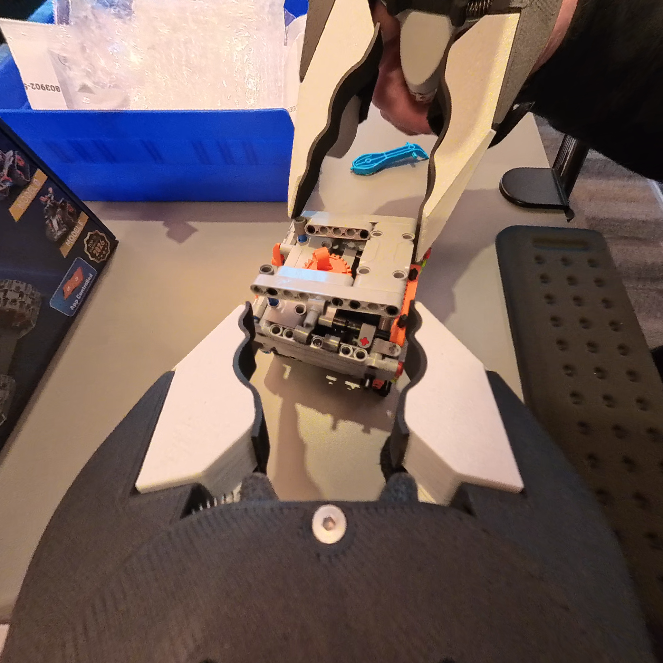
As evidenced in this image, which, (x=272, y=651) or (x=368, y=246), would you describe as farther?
(x=368, y=246)

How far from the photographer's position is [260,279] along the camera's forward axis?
137 mm

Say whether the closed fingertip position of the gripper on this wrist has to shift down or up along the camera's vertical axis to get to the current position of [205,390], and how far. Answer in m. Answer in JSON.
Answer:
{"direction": "down", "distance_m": 0.033}

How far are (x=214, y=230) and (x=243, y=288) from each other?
86 mm

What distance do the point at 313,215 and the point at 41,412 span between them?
278mm

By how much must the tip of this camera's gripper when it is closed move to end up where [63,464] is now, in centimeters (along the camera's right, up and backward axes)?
(-20.9, -11.9, -6.5)

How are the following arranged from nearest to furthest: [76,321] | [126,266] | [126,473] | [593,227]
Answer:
[126,473] < [76,321] < [126,266] < [593,227]

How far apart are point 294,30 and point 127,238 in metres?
0.277

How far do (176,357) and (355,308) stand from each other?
0.647 ft

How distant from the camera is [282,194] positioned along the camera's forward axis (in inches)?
12.19

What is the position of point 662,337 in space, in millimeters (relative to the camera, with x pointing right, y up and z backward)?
(1497, -26, -1257)

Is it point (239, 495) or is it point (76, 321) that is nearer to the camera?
point (239, 495)

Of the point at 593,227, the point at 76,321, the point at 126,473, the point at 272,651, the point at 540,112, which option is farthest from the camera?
the point at 593,227

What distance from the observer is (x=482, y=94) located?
0.398 ft

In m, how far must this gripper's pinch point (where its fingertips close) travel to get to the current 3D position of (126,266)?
0.263

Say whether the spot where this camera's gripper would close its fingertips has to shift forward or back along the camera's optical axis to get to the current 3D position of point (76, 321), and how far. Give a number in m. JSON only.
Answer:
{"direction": "forward", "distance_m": 0.116}

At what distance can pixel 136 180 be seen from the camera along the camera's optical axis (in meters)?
0.298

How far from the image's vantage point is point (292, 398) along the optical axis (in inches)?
9.19

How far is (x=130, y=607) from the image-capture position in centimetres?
4.0

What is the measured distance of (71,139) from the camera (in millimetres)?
253

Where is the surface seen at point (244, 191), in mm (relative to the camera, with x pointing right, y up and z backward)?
(-95, 154, -307)

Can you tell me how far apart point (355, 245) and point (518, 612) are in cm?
15.7

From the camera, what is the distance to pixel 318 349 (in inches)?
5.95

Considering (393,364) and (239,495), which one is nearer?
(239,495)

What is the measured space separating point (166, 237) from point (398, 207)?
26.1cm

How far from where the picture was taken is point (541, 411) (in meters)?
0.213

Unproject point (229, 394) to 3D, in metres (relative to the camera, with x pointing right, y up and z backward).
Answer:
(-0.029, -0.018, -0.080)
